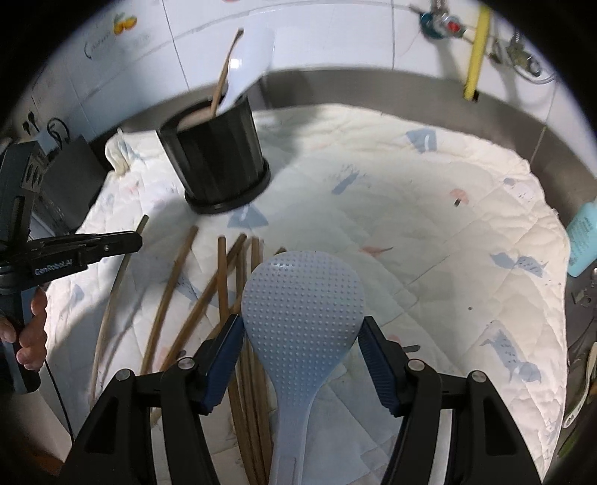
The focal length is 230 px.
(1) So is the spot at pixel (412, 293) further from the camera than 4 inches, would you say? Return a boolean.
Solution: True
(2) So is the spot at pixel (473, 297) further from the camera than 3 inches, would you say? Return a boolean.
Solution: True
(3) So is the spot at pixel (285, 411) further from the camera than 7 inches, would you say? Return a boolean.
Solution: False
(4) So is the spot at pixel (252, 435) further from the camera than 2.2 inches, would you say? Return a boolean.
Solution: True
(5) So is the pale blue rice paddle at (302, 310) further from the camera than 5.5 inches, would you say? Return a boolean.
Solution: False
